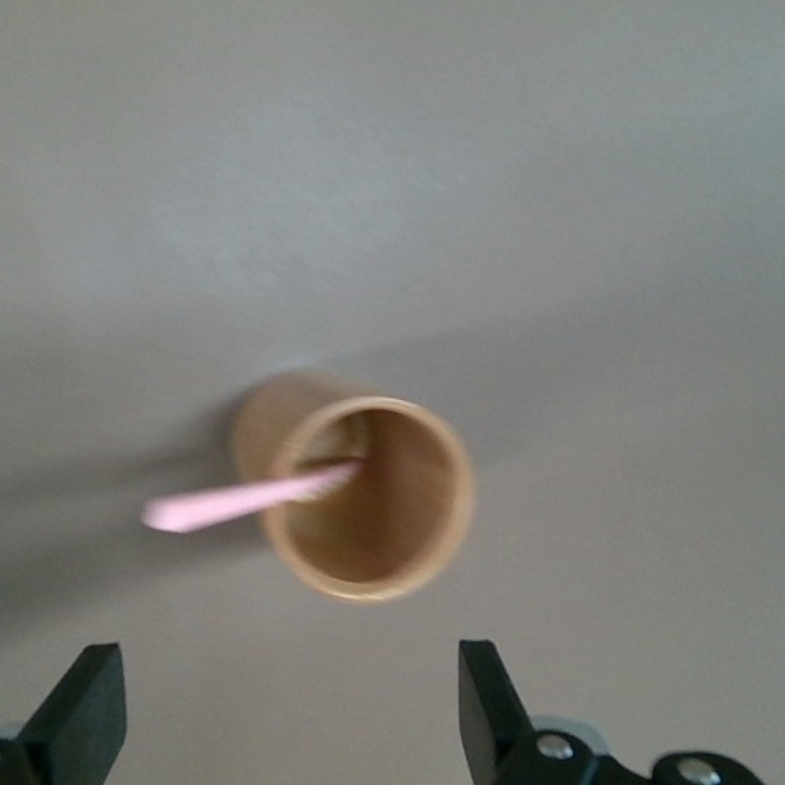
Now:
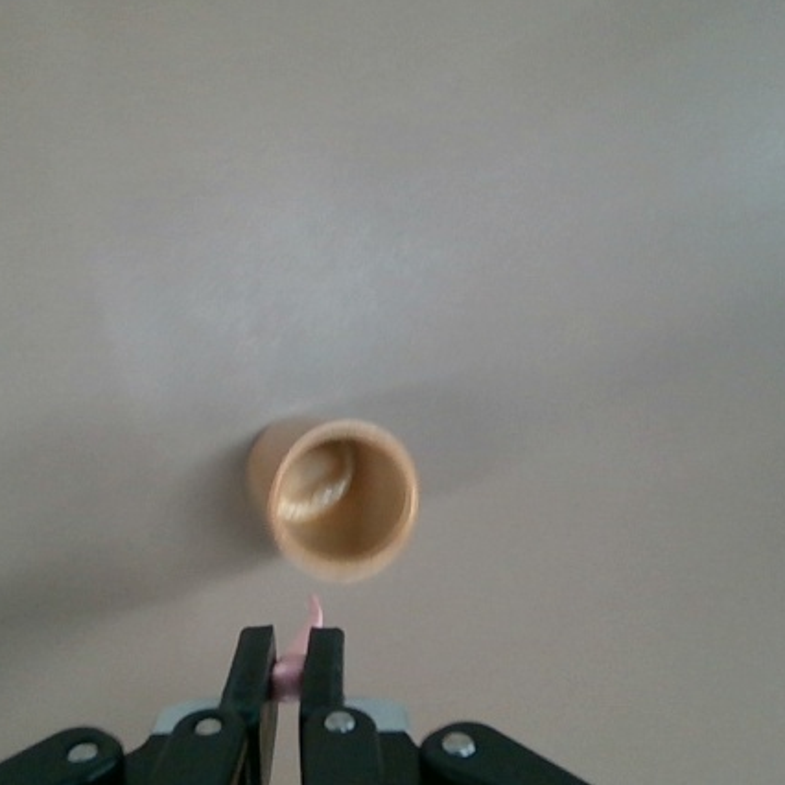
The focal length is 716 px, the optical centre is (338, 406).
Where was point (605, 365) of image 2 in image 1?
[680, 313]
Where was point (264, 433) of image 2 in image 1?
[255, 394]
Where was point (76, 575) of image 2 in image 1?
[9, 572]
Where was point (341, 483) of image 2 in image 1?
[352, 458]
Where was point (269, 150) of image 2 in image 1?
[267, 6]
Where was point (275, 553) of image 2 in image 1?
[265, 543]
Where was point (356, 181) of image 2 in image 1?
[382, 57]
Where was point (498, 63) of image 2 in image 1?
out of view
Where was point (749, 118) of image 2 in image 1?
out of view
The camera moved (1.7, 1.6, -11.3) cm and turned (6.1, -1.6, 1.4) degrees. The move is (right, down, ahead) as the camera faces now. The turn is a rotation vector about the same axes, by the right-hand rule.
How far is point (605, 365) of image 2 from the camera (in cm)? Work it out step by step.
Match in image 1: (680, 313)
Lens distortion: small
Without the rotation = (680, 313) rotated by (-6.1, 1.6, -1.4) degrees = (700, 380)
Disparity in x = 700 - 605 = 95 px
Pixels from centre = 700 - 338 = 362 px
Depth = (focal length · move right - pixels from centre · move ahead) / disparity = (716 · 1.7 - 362 · (-11.3)) / 95 = (1217.2 - (-4090.6)) / 95 = 5307.8 / 95 = 55.9 cm
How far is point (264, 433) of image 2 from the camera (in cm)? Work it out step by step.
Match in image 1: (255, 394)
Lens distortion: small
Without the rotation = (255, 394) rotated by (-6.1, 1.6, -1.4) degrees = (276, 472)
Disparity in y = 472 - 433 = 39 px
Pixels from centre = 472 - 406 = 66 px
Depth = (focal length · move down - pixels from centre · move ahead) / disparity = (716 · 1.6 - 66 · (-11.3)) / 39 = (1145.6 - (-745.8)) / 39 = 1891.4 / 39 = 48.5 cm
